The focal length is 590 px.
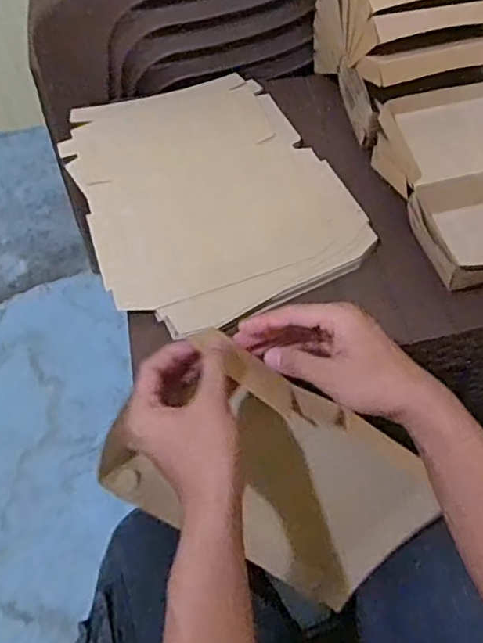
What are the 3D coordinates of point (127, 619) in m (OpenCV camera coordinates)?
(-0.097, 0.265, 0.629)

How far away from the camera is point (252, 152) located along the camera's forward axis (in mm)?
737

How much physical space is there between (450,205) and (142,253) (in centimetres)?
35.8

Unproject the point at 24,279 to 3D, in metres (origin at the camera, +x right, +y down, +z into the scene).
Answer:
(-0.477, -0.116, 1.431)

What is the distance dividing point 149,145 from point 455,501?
0.541 m

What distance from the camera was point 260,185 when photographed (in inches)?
28.17

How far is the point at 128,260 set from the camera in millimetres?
666

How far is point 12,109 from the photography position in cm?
150.6

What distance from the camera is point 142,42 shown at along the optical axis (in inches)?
31.32

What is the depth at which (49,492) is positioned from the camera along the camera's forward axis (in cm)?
118.1

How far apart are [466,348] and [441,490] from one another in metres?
0.234

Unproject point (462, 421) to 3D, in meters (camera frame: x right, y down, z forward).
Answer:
(0.168, 0.070, 0.444)

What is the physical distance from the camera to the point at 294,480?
0.659m

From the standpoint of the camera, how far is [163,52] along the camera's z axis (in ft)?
2.683

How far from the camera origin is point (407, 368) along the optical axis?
1.497 feet
